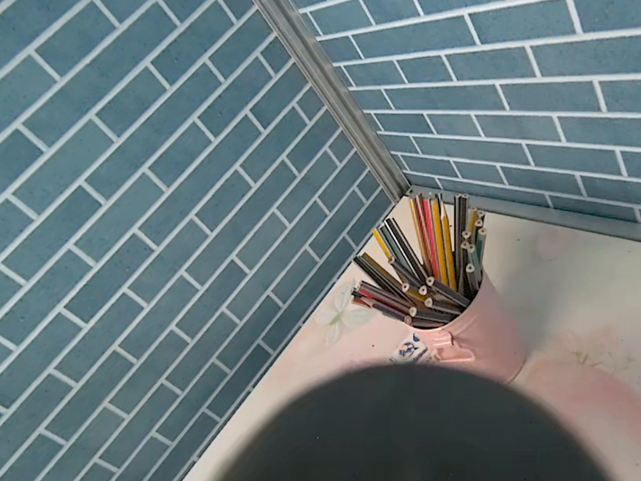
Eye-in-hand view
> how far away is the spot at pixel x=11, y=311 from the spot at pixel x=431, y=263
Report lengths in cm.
51.3
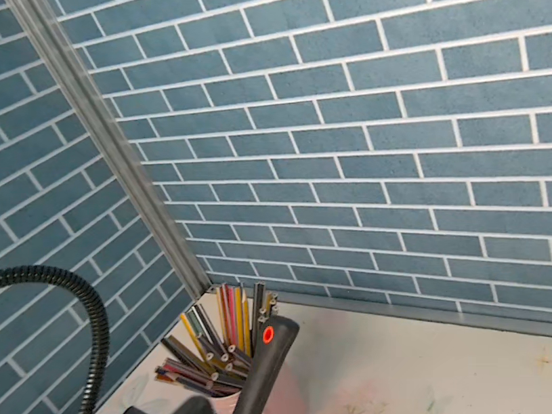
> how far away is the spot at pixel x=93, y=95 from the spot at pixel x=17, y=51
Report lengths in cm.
11.3
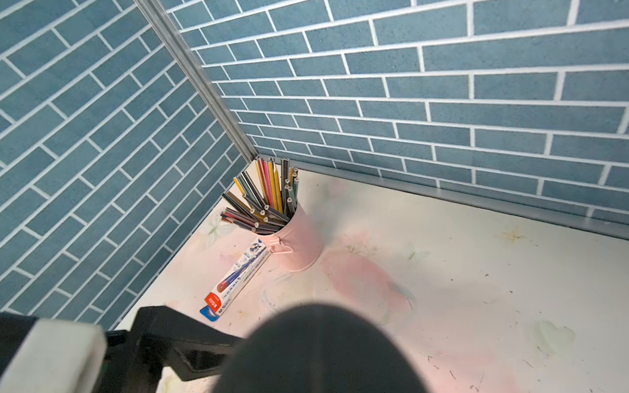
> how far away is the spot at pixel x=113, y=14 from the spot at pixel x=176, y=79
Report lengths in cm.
16.4
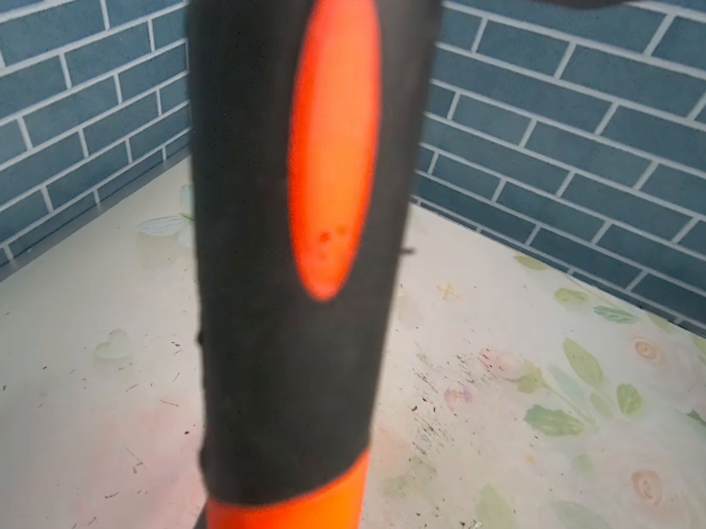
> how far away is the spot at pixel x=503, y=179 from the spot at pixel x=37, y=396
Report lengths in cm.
57.3
